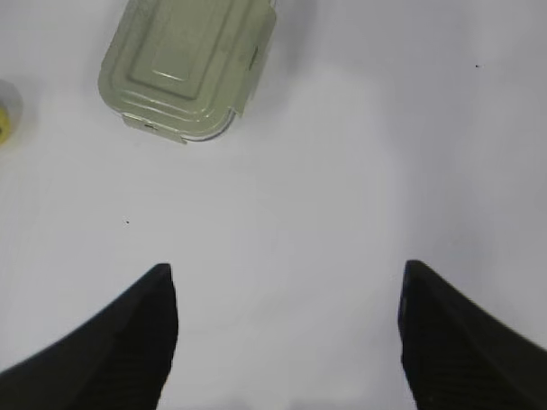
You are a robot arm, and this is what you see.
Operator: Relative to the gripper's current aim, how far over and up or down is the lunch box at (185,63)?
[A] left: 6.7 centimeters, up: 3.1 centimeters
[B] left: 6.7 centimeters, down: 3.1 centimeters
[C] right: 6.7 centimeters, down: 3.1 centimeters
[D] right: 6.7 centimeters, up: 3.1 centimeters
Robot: A
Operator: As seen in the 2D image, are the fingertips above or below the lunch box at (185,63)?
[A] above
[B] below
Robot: B
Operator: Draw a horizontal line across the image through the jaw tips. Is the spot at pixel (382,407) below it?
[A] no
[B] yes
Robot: B
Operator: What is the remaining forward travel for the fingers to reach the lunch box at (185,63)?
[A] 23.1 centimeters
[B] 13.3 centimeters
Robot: A
